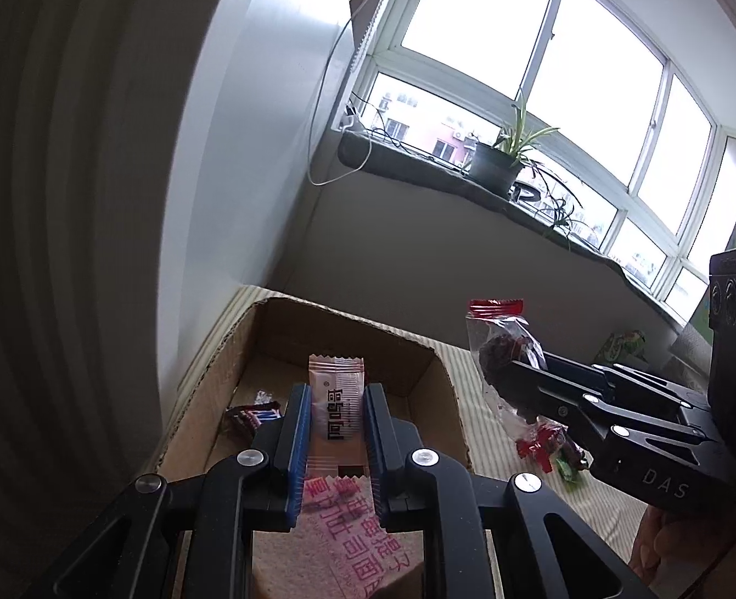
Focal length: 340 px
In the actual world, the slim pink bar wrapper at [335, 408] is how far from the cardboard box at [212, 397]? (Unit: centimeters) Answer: about 11.3 cm
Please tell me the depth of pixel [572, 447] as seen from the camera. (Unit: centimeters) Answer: about 31.9 cm
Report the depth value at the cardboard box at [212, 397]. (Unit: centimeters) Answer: about 18.9 cm
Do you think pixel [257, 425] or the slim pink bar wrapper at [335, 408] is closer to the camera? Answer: the slim pink bar wrapper at [335, 408]
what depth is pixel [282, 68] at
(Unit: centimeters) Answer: about 21.8 cm
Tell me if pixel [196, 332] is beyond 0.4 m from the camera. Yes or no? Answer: no
